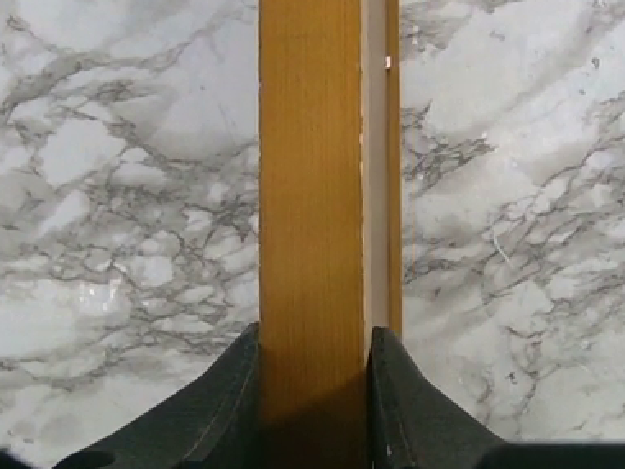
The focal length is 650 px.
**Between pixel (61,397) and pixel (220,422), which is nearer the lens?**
pixel (220,422)

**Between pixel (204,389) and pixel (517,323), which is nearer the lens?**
pixel (204,389)

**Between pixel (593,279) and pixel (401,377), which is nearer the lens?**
pixel (401,377)

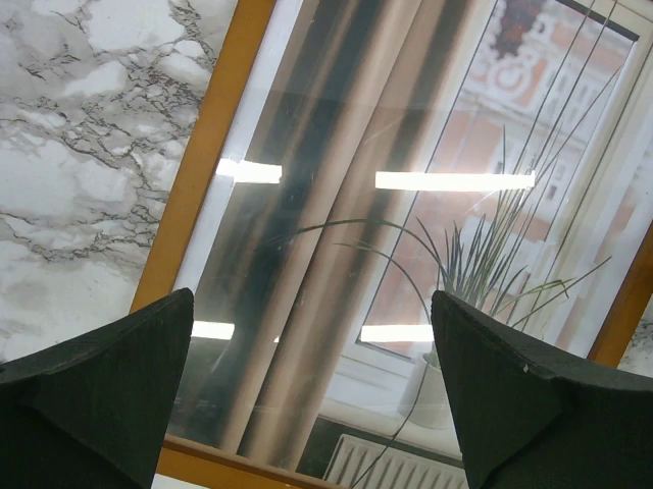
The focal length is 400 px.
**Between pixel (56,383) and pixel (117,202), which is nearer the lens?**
pixel (56,383)

